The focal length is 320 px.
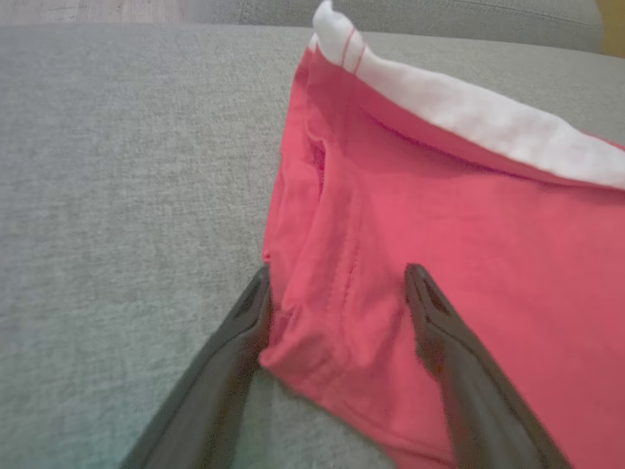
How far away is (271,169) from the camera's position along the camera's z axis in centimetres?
12.8

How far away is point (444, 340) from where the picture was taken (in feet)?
0.238

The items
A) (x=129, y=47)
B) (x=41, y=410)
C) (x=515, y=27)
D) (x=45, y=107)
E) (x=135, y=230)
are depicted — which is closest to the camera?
(x=41, y=410)

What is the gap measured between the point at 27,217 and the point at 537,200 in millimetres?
194

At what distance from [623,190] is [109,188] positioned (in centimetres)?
22.7

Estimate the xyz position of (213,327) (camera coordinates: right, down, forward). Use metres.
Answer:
(-0.029, 0.028, 0.095)

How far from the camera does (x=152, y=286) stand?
0.099m

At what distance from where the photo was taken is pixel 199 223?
0.365ft

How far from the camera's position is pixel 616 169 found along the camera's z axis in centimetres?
14.1

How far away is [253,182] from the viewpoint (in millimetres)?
124

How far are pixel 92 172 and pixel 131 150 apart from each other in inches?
0.61

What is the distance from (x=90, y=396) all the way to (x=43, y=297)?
0.032m

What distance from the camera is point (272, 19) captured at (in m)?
0.316

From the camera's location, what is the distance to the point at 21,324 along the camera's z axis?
8.9cm

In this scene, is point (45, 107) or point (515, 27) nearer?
point (45, 107)

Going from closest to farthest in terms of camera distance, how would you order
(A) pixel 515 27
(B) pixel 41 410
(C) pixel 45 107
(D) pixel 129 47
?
(B) pixel 41 410, (C) pixel 45 107, (D) pixel 129 47, (A) pixel 515 27

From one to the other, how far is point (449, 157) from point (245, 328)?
114 mm

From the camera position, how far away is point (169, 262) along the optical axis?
103 mm

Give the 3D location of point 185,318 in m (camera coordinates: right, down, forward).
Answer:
(-0.037, 0.025, 0.095)

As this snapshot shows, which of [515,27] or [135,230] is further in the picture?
[515,27]

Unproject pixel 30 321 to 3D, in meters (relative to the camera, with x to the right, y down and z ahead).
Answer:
(-0.077, 0.024, 0.089)

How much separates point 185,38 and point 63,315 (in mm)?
148

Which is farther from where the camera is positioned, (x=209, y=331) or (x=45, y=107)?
(x=45, y=107)
